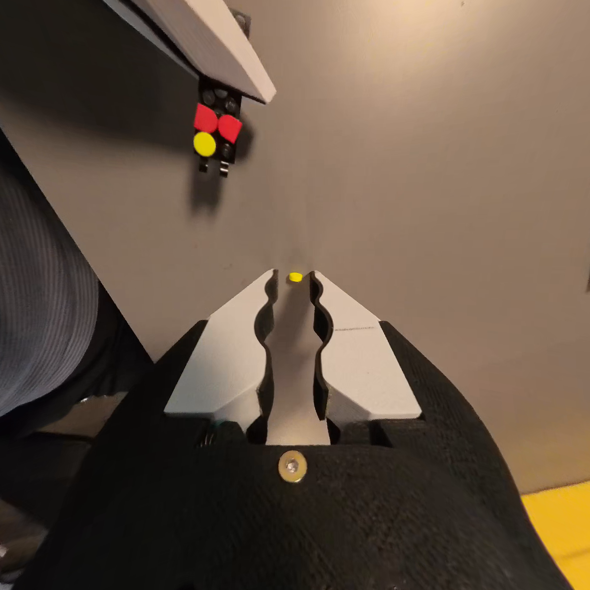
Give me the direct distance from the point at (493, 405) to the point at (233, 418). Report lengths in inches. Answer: 9.7 in.
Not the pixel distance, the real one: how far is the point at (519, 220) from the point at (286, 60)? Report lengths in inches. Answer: 6.2 in.
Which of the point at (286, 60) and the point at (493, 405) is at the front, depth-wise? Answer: The point at (286, 60).
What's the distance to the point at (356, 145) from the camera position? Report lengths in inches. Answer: 5.1 in.
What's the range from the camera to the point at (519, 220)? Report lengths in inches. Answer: 5.9 in.
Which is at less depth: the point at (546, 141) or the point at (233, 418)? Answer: The point at (233, 418).
